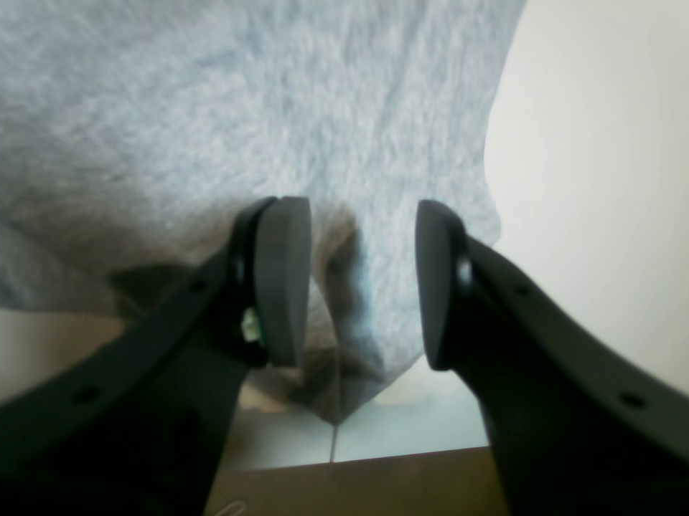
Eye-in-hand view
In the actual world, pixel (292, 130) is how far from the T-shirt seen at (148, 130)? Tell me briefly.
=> Close to 0.040m.
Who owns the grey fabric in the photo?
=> Can't tell from the photo.
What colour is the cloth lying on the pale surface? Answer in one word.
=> Grey
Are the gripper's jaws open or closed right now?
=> They are open.
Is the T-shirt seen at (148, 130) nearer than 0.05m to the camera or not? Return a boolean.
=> false
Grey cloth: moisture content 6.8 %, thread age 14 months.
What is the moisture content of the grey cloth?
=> The grey cloth's moisture content is 6.8 %.
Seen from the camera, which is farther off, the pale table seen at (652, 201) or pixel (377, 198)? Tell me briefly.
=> the pale table seen at (652, 201)
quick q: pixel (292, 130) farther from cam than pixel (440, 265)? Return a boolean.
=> true
